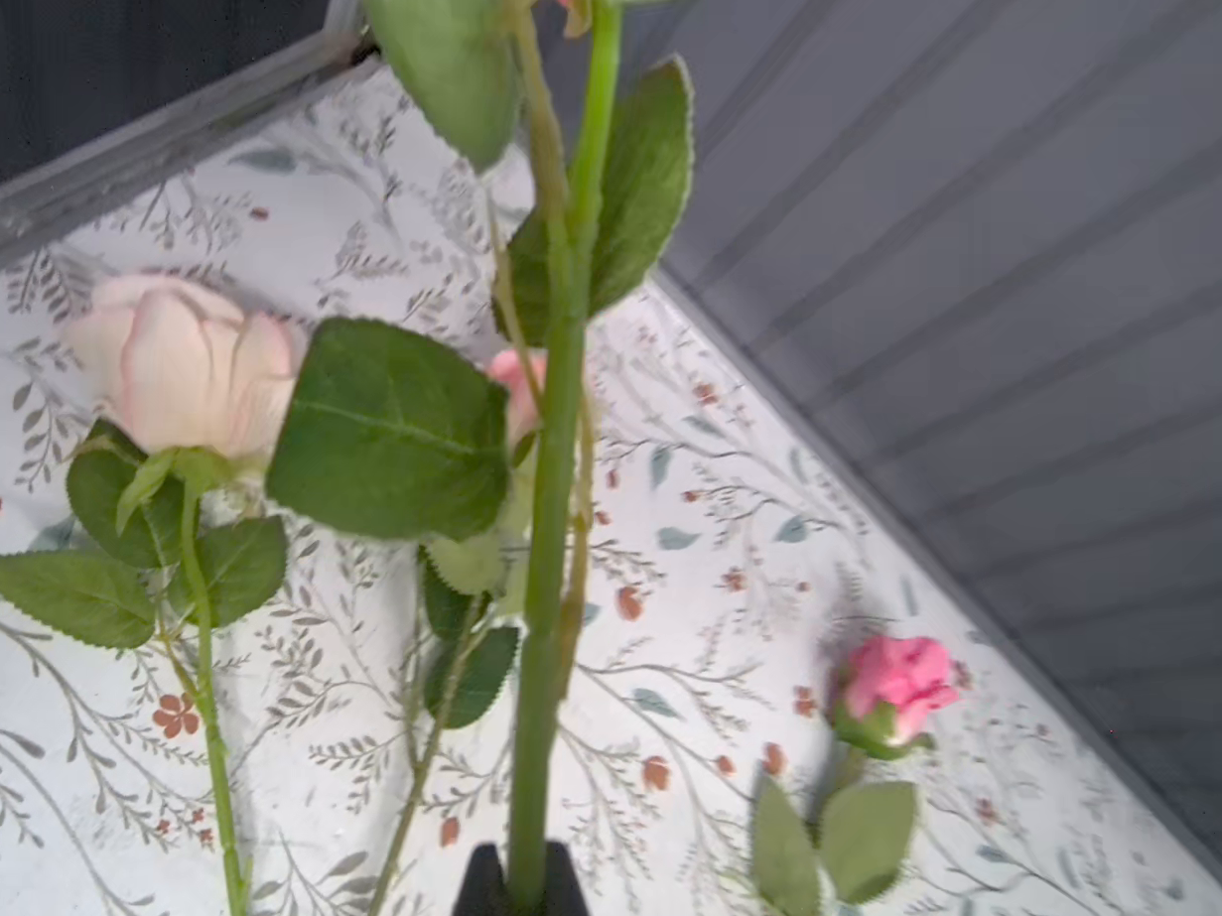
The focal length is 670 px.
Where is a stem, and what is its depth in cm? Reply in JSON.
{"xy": [193, 568], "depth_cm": 23.6}
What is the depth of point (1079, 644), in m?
0.47
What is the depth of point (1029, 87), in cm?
30.7
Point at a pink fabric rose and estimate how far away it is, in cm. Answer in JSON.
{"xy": [901, 671], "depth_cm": 33.9}
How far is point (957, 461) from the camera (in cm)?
43.9
